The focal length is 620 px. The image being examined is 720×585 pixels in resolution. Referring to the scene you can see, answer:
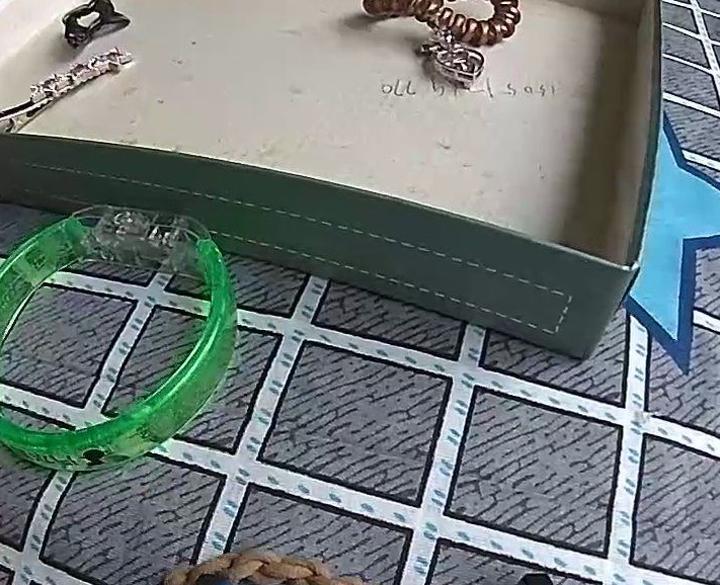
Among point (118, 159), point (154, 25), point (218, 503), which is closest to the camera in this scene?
point (218, 503)

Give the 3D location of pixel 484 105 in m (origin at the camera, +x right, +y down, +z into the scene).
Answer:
(0.042, -0.067, 0.209)

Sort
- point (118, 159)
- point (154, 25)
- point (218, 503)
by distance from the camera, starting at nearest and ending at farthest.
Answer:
point (218, 503) < point (118, 159) < point (154, 25)

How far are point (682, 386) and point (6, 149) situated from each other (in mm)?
202

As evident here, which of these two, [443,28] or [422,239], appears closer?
[422,239]

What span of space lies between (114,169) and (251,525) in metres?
0.100

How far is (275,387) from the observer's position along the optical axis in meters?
0.146

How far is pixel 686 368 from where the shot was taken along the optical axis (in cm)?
14.9

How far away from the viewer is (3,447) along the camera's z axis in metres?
0.137

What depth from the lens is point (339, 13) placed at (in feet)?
0.829

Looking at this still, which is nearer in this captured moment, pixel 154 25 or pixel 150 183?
pixel 150 183

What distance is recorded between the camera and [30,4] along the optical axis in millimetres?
269

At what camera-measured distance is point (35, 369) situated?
5.97 inches

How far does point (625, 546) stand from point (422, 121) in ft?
0.471

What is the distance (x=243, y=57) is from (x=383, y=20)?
0.061m

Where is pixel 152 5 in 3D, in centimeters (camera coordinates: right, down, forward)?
(-10.0, -14.7, 27.4)

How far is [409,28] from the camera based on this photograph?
243 mm

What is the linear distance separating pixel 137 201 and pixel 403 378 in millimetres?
88

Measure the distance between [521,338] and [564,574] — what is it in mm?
59

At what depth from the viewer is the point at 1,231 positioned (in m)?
0.186

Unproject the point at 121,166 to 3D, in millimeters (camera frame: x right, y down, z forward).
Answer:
(-63, -36, 156)

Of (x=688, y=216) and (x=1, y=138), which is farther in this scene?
(x=688, y=216)

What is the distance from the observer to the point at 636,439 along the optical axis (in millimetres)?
136
